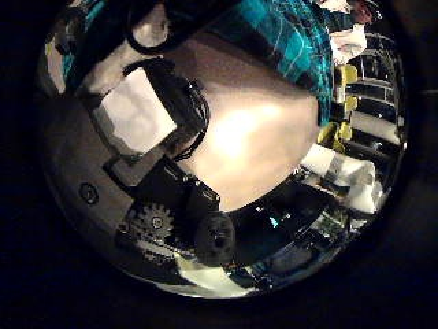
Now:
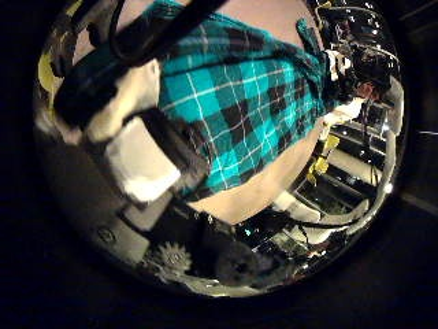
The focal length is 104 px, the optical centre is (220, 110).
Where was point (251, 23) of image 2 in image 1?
out of view
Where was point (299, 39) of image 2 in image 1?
out of view
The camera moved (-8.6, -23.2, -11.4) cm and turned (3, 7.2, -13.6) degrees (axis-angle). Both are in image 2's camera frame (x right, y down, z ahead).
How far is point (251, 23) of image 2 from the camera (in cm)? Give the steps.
Same point in image 1: out of view, so can't triangulate
Depth ≈ 13.1 cm
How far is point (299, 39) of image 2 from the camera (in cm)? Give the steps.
Same point in image 1: out of view, so can't triangulate
Depth ≈ 19.1 cm
